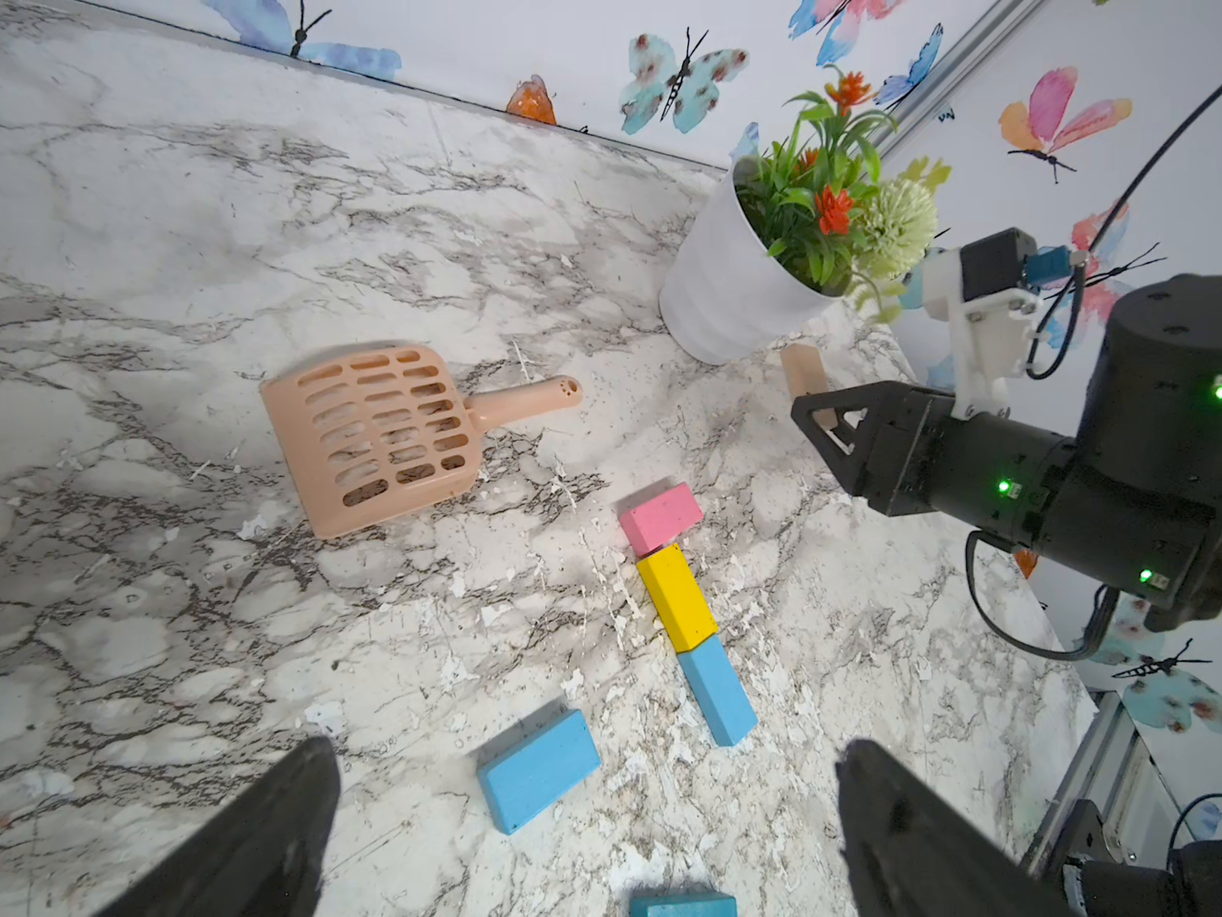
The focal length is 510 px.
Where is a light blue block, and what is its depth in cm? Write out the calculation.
Location: (528, 778)
Endpoints: (490, 805), (591, 737)
Size in the image = sqrt((591 - 490)**2 + (805 - 737)**2) = 122 px
Actual size ~ 5.8 cm
Depth = focal length * actual size / size in the image = 510 * 5.8 / 122 = 24.2 cm
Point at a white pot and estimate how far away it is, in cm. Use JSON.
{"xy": [732, 300], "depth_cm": 38.7}
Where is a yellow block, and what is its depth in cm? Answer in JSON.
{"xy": [666, 575], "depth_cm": 33.5}
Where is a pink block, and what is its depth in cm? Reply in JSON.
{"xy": [656, 523], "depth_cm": 34.9}
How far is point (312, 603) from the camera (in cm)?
24.6
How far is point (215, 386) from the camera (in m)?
0.26
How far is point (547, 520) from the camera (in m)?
0.33
